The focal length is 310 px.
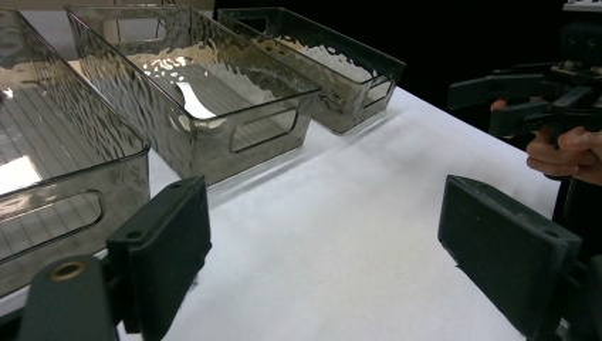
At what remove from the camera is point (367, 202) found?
32.3 centimetres

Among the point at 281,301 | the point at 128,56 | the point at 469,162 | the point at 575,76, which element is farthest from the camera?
the point at 469,162

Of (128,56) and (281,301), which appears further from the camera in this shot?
(128,56)

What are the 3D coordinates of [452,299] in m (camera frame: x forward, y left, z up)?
(0.257, -0.127, -0.107)

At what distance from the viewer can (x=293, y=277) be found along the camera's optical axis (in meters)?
0.236

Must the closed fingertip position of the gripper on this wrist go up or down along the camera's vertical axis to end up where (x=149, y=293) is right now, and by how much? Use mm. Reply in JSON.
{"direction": "down", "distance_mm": 20}

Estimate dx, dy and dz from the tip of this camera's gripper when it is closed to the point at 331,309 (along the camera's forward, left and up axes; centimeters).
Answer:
(11.1, -1.3, -9.4)

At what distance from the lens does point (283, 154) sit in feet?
1.147

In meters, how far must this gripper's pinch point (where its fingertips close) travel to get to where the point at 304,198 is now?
0.194

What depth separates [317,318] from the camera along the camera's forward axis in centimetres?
21.7

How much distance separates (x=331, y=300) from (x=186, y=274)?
169mm

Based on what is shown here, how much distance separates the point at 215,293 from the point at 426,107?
0.495m

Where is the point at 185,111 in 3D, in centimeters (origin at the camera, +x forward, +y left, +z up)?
(23.7, 8.9, 4.6)

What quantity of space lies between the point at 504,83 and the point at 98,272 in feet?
1.167

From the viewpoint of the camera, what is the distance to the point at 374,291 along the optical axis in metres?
0.244

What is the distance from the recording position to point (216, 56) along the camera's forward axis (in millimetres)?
432

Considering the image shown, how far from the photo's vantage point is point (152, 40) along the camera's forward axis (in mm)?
425

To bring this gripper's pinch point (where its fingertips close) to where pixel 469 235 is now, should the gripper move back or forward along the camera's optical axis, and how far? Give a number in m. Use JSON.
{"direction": "back", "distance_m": 0.033}

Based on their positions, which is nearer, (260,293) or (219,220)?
(260,293)

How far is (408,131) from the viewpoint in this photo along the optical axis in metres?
0.470

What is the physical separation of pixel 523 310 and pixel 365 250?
0.212 meters

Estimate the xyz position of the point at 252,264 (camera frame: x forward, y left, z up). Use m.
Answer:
(0.236, 0.038, -0.072)

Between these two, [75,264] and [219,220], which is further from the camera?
[219,220]

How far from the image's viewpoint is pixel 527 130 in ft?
0.779

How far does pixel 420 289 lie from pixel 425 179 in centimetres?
16.2

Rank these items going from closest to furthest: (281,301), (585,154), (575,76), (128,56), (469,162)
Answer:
(281,301)
(575,76)
(585,154)
(128,56)
(469,162)

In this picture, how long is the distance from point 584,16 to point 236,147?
341 mm
